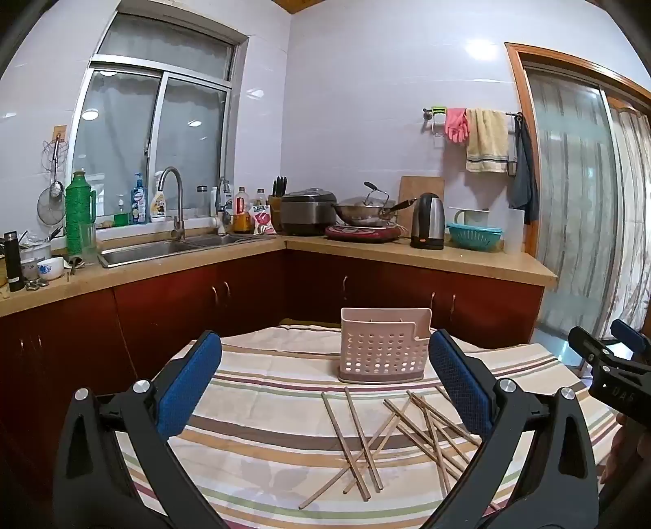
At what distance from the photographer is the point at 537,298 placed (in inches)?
24.17

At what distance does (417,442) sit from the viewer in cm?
30.0

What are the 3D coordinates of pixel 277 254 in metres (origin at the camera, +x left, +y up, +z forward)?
(0.223, 0.034, 1.133)

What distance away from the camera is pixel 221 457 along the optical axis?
0.263m

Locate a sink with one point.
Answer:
[162, 248]

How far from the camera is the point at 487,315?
72.6 centimetres

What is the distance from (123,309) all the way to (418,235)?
109.4 centimetres

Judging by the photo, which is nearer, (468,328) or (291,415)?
(291,415)

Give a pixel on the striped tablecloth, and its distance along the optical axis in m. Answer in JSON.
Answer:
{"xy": [252, 407], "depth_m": 0.386}

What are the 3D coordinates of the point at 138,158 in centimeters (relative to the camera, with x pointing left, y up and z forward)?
(106.9, 59.5, 104.1)

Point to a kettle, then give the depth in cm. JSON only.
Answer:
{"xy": [427, 221], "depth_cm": 93.8}

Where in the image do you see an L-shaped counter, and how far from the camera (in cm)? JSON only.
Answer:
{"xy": [407, 252], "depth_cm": 89.1}

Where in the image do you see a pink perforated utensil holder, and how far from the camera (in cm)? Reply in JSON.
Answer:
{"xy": [384, 352], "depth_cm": 44.8}

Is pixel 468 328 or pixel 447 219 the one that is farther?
pixel 447 219

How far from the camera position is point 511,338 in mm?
682

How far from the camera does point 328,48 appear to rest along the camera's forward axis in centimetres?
141.3

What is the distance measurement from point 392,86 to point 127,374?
194.2cm

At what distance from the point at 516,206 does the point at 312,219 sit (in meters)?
1.045

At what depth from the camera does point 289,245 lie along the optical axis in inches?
45.05

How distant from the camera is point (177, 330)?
2.366 feet

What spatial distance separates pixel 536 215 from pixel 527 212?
0.051 m
